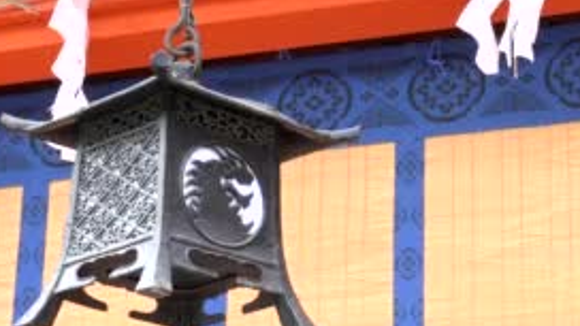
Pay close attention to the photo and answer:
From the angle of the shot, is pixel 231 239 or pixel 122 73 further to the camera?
pixel 122 73

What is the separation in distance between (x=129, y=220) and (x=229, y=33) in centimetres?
169

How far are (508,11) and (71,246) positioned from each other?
5.33ft

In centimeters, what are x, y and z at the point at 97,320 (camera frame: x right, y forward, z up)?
(-45, 504, -37)

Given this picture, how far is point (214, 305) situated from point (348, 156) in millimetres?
459

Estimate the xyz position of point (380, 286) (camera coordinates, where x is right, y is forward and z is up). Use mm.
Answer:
(201, 4796, -275)

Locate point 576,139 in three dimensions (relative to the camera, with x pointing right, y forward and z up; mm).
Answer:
(633, 4743, 52)

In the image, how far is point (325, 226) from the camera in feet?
16.1

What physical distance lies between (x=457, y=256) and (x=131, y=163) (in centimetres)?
147

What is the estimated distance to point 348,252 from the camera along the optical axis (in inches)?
191

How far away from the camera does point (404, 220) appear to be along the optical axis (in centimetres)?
483

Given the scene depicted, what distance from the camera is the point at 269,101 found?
16.7 ft

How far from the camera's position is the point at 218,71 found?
518 centimetres

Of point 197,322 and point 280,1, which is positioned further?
point 280,1

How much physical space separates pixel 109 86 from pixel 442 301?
1.07 metres

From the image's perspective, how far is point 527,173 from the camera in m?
4.76

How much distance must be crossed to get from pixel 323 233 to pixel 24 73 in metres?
0.88

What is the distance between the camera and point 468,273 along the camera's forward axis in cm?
473

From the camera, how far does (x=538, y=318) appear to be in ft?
15.2

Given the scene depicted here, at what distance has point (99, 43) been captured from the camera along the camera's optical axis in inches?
200

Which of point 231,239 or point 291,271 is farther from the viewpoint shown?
point 291,271
